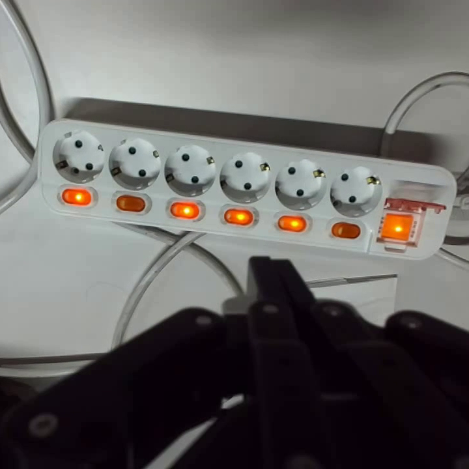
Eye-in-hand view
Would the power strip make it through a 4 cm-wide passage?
no

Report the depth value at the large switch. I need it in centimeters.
The depth is 37.1 cm.

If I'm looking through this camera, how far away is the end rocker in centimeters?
The depth is 37.0 cm.

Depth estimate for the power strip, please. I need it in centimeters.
Somewhere near 36.9 cm.

